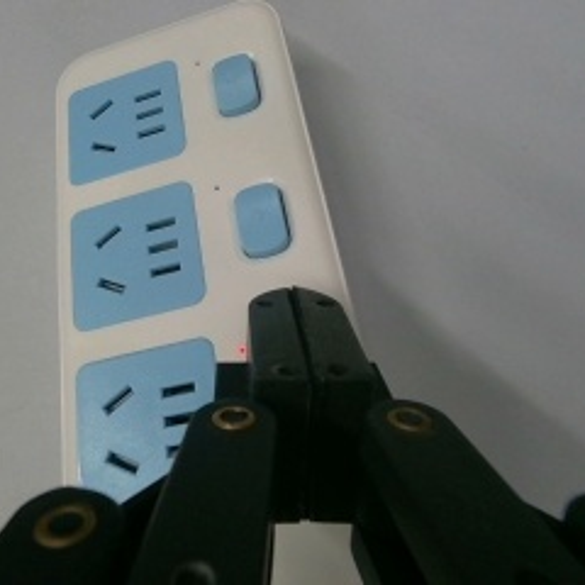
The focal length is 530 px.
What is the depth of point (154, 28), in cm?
20.0
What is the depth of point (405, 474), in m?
0.060
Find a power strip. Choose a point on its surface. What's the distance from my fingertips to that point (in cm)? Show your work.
Where the fingertips would meet: pixel (277, 323), depth: about 11.2 cm
Power strip: pixel (137, 232), depth: about 13.3 cm
Forward = object depth - fingertip depth = 13.3 - 11.2 = 2.1 cm
Right of the fingertips: about -3.3 cm
Down from the fingertips: about -2.1 cm
Distance = sqrt(forward^2 + right^2 + down^2) = sqrt(2.1^2 + (-3.3)^2 + (-2.1)^2) = 4.4 cm
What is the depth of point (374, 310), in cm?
14.0
